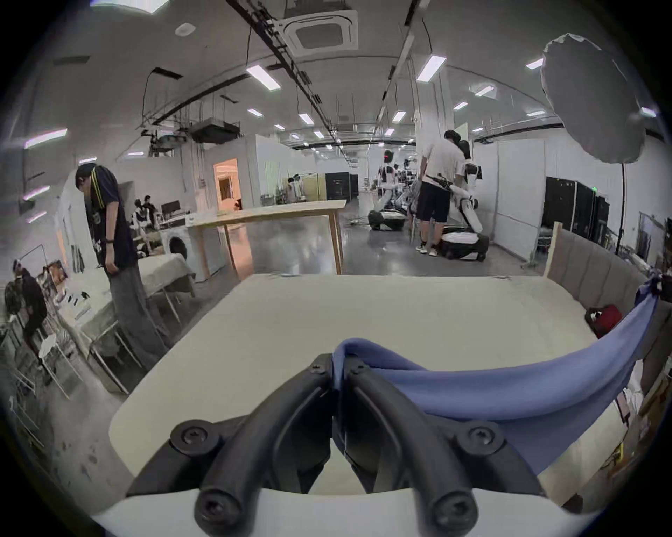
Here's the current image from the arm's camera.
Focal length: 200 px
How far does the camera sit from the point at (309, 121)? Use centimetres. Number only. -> 581.0
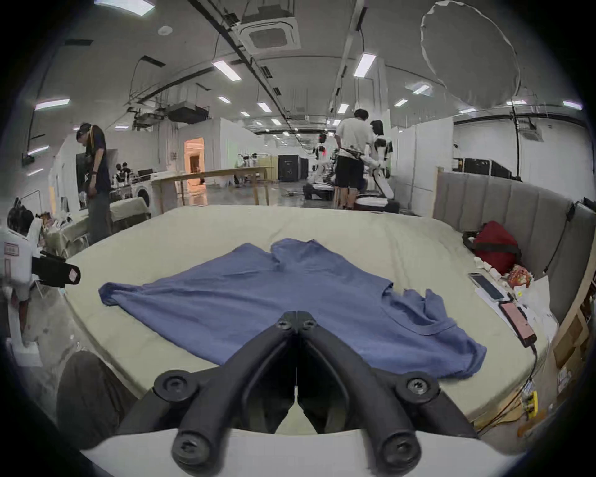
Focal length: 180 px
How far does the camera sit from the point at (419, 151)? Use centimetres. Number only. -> 245.9
